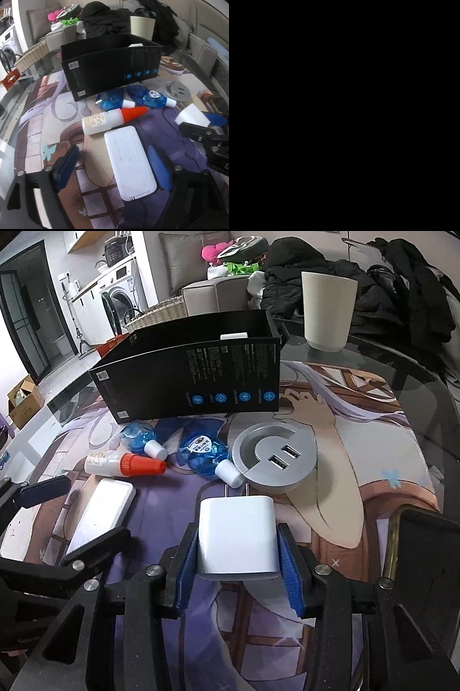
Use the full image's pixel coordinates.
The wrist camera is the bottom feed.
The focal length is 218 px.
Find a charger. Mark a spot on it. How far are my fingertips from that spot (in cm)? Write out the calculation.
Where the fingertips would meet: pixel (239, 536), depth: about 12.9 cm
Charger: pixel (238, 536), depth: about 10.5 cm
Forward = object depth - fingertip depth = 10.5 - 12.9 = -2.4 cm
Right of the fingertips: about -0.1 cm
Down from the fingertips: about -0.7 cm
Distance = sqrt(forward^2 + right^2 + down^2) = sqrt((-2.4)^2 + (-0.1)^2 + (-0.7)^2) = 2.5 cm
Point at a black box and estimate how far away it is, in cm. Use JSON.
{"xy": [192, 379], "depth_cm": 16.8}
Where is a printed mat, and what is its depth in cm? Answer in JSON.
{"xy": [351, 461], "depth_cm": 15.5}
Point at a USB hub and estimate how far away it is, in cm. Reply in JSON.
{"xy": [274, 457], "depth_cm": 14.3}
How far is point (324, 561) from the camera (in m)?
0.116
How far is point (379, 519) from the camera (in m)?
0.125
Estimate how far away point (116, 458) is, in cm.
15.4
